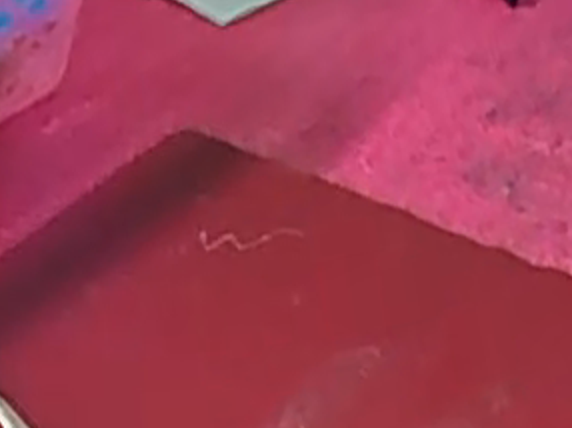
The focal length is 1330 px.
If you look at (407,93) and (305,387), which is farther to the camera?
(407,93)

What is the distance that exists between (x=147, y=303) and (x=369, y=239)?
93 mm

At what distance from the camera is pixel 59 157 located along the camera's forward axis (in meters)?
0.583

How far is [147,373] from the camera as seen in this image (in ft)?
1.420

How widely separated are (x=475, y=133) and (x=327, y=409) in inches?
8.14

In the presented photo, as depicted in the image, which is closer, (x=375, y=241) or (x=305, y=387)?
(x=305, y=387)

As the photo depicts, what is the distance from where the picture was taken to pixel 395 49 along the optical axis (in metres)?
0.642

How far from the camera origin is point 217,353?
1.452 ft

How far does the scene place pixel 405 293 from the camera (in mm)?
480

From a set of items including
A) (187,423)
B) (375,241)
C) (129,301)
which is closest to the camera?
(187,423)

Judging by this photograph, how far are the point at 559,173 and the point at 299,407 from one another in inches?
8.02

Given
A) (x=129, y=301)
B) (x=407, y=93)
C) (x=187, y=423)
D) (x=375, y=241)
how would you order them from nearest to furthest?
(x=187, y=423)
(x=129, y=301)
(x=375, y=241)
(x=407, y=93)

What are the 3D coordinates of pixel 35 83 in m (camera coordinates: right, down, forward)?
(-0.107, -0.057, 0.583)

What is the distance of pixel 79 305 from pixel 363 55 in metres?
0.234

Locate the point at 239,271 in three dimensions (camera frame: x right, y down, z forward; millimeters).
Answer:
(-17, 20, 484)

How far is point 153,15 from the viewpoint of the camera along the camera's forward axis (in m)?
0.676

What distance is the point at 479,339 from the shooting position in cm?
45.8

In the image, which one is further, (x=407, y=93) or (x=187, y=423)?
(x=407, y=93)

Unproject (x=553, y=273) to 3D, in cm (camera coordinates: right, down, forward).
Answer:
(10.2, 2.3, 50.4)

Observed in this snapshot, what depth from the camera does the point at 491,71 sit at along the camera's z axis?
2.098 feet

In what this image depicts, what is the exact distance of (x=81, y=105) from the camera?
1.970ft

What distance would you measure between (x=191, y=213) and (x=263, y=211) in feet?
0.092

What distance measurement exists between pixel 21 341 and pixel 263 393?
3.05 inches
